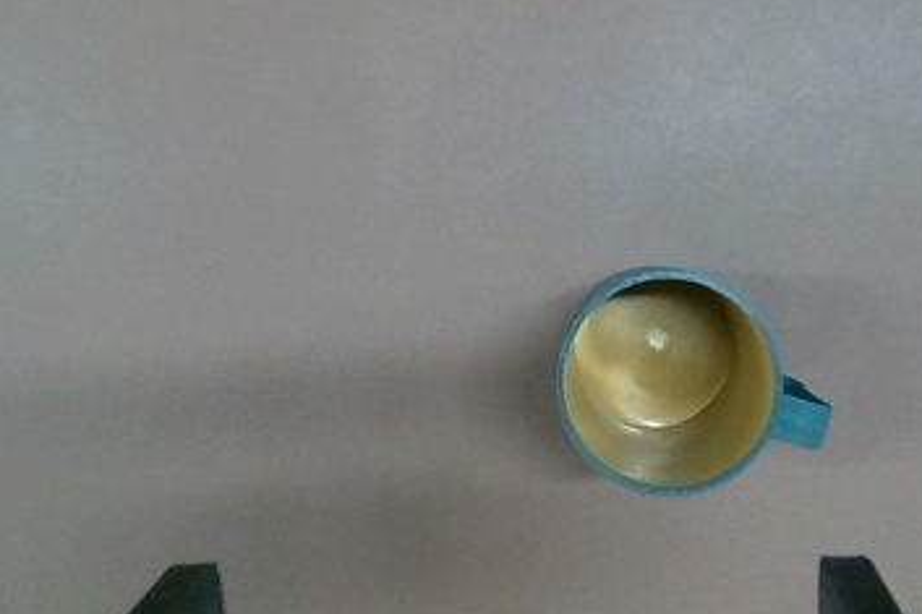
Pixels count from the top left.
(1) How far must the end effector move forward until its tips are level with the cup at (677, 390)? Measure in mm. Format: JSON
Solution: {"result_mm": 291}
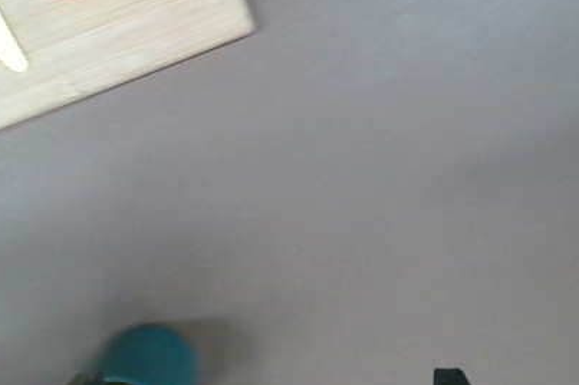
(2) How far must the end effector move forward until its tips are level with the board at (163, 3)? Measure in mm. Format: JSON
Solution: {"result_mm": 260}
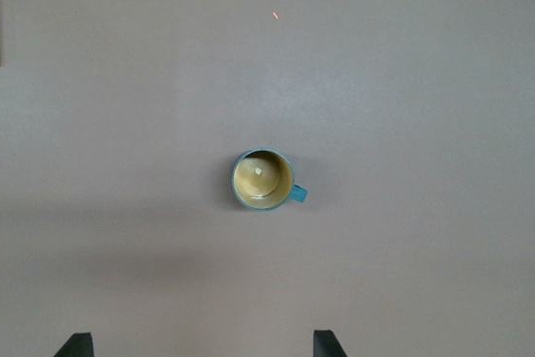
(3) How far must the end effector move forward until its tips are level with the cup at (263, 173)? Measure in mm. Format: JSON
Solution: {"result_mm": 422}
